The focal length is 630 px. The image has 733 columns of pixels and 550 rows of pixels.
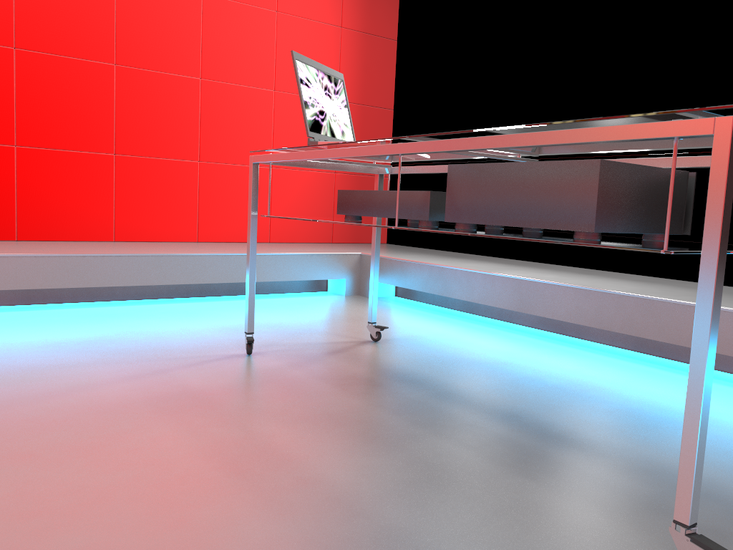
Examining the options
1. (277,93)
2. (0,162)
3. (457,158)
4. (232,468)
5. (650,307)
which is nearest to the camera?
(232,468)

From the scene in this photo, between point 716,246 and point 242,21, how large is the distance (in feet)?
12.1

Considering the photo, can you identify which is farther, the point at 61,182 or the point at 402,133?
the point at 402,133

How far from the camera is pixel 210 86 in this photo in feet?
12.8

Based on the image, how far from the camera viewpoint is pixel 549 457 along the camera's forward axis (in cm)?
138

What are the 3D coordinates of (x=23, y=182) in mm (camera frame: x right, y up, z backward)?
(-1825, 494, -3382)

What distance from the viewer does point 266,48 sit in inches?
161

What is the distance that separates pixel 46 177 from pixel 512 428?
296 cm

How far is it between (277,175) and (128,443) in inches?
121

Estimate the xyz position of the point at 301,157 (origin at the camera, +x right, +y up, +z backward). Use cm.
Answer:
(-19, 34, -185)

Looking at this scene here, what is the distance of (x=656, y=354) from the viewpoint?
2.48m

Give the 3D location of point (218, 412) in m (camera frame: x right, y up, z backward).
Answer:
(-0.37, -0.34, -1.58)

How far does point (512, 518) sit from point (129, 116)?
3.31 metres

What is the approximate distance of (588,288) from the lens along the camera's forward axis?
249 centimetres

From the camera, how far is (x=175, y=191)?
3859 millimetres

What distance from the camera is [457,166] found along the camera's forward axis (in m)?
1.55

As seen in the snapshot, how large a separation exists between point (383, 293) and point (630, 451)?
7.77 ft

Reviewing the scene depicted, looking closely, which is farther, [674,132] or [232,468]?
[232,468]

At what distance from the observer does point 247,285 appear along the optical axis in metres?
2.16

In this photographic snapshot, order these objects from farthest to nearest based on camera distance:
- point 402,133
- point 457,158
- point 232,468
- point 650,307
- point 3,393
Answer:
point 402,133 → point 650,307 → point 457,158 → point 3,393 → point 232,468

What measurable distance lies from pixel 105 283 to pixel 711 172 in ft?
8.64

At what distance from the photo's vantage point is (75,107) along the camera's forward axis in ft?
11.4

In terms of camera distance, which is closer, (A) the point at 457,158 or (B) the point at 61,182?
(A) the point at 457,158
